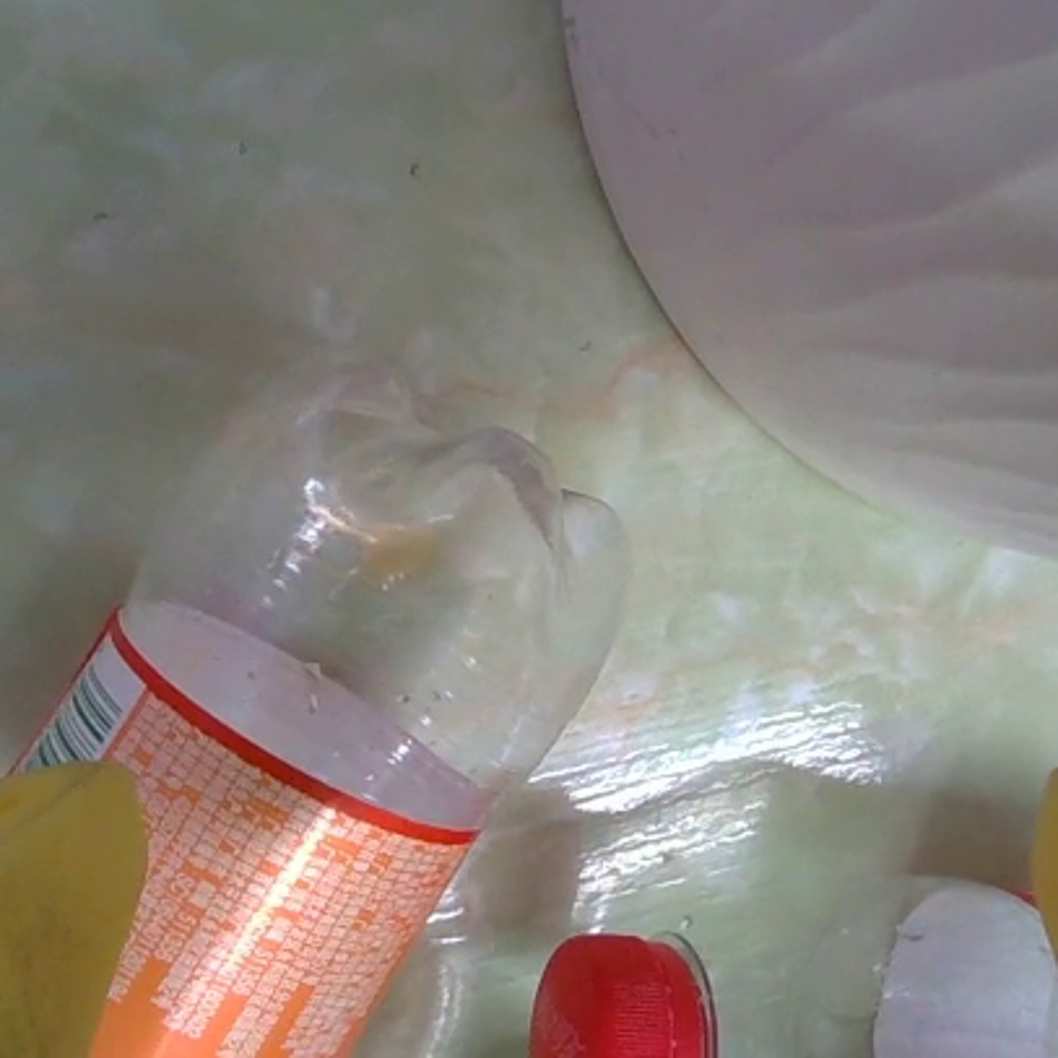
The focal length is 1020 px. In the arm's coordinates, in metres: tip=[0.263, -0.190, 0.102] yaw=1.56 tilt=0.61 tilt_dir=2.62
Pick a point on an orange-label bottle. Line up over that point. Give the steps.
Orange-label bottle: at (326, 708)
Going straight down, the gripper lands at: (491, 667)
Error right in the image ~ -0.021 m
Error up in the image ~ -0.004 m
Image right, in the arm's axes = (cos(yaw), sin(yaw)) = (cos(1.56), sin(1.56)) = (0.011, 1.000)
Image up, in the arm's axes = (-sin(yaw), cos(yaw)) = (-1.000, 0.011)
Move = error right * image right + error up * image up = -0.021 * (0.011, 1.000) + (-0.004) * (-1.000, 0.011) = (0.004, -0.021) m
Goal = tip + move = (0.263, -0.190) + (0.004, -0.021) = (0.267, -0.211) m
Distance to move = sqrt(0.004**2 + (-0.021)**2) = 0.021 m
Lined up before the move (within 0.02 m)? 0.021 >= 0.02, so no
